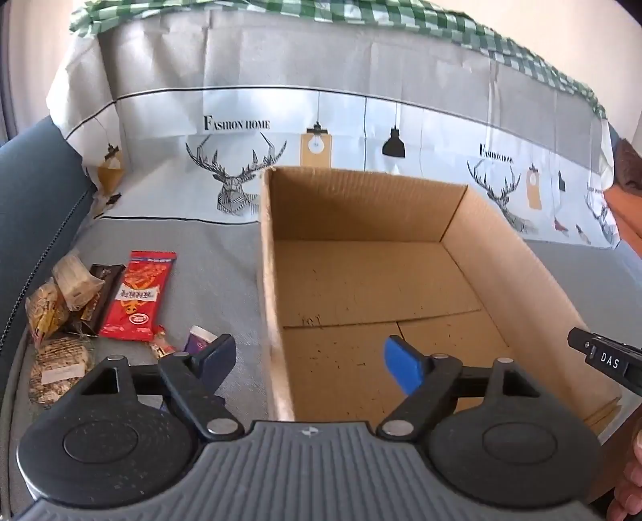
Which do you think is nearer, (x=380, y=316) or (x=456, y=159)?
(x=380, y=316)

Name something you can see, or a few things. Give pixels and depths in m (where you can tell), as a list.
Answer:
- empty cardboard box (521,280): 0.284 m
- dark brown bar (104,287): 0.296 m
- round cracker pack (60,368)
- blue cushion (31,209)
- red packet (136,296): 0.300 m

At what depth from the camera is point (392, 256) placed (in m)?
0.393

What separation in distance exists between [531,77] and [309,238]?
808 millimetres

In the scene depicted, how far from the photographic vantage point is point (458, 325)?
320 mm

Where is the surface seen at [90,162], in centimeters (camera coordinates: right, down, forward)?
(-36.6, -17.6, 37.0)

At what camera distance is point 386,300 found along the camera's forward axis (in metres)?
0.334

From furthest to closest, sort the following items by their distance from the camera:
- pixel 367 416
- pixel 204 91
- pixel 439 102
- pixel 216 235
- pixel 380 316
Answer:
1. pixel 439 102
2. pixel 204 91
3. pixel 216 235
4. pixel 380 316
5. pixel 367 416

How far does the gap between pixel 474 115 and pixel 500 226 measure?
0.431 m

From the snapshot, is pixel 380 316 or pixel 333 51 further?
pixel 333 51

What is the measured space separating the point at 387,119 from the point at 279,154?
236 millimetres

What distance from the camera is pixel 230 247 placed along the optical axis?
1.300 feet

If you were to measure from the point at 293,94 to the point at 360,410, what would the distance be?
20.79 inches

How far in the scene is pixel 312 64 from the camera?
473 millimetres

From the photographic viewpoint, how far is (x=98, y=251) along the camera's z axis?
34.4 centimetres

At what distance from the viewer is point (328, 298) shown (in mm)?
325

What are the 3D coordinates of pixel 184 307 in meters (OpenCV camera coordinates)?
(-0.143, 0.045, 0.313)

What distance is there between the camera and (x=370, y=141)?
562mm
